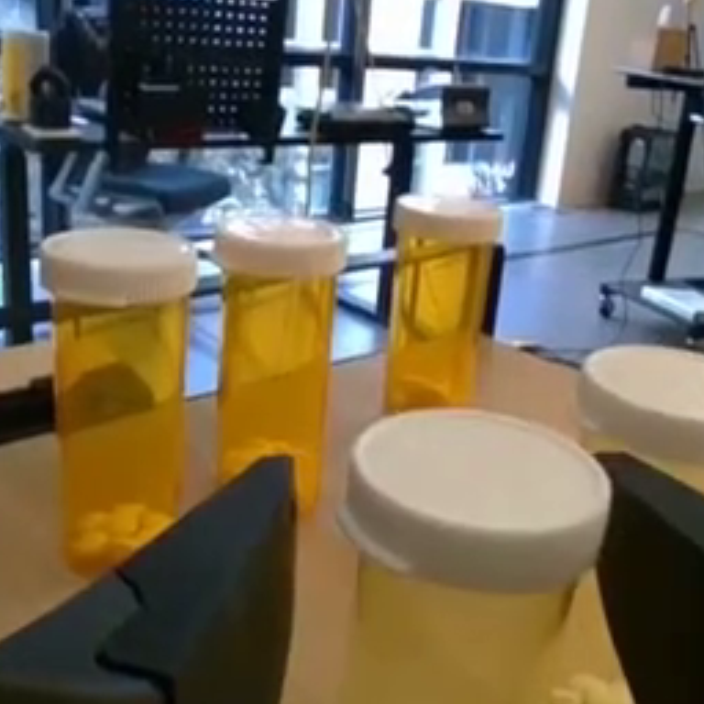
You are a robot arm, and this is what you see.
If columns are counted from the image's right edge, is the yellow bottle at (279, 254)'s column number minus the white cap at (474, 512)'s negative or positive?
positive
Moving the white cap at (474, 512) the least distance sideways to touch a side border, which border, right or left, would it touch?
right
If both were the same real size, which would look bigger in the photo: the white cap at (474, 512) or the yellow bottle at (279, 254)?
the white cap
